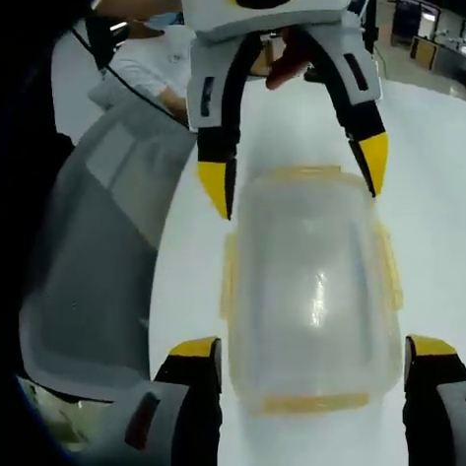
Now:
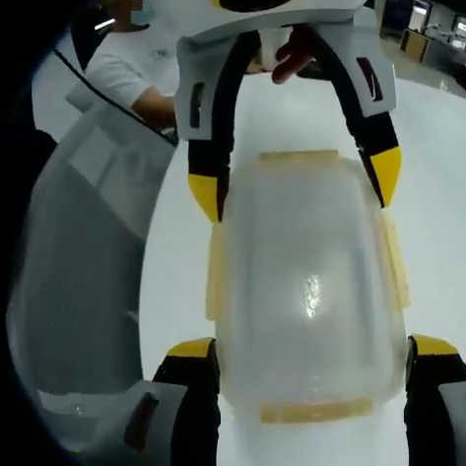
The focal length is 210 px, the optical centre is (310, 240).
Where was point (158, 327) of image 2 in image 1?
[169, 275]
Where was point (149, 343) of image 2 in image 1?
[158, 290]
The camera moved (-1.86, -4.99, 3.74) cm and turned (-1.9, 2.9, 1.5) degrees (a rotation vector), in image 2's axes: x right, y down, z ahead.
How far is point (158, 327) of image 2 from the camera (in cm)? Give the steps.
Same point in image 1: (169, 275)
Lens distortion: too large to triangulate
Estimated depth ~ 15.8 cm
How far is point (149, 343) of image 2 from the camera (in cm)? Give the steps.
Same point in image 1: (158, 290)
Lens distortion: too large to triangulate
Estimated depth ~ 15.0 cm
